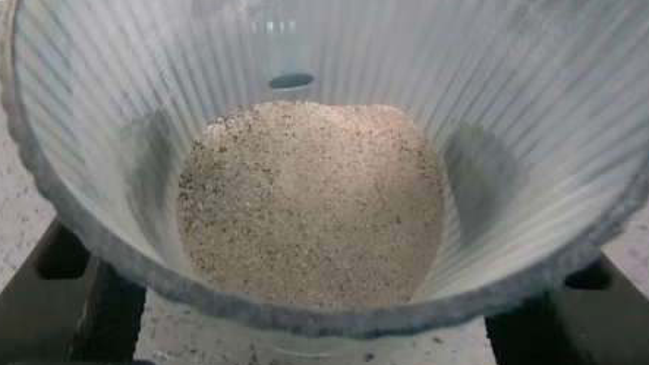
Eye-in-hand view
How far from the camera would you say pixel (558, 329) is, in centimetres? 7.9
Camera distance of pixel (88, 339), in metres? 0.069
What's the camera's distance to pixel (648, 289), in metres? 0.204
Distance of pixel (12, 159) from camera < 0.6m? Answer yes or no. yes
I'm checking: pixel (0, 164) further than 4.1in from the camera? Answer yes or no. yes
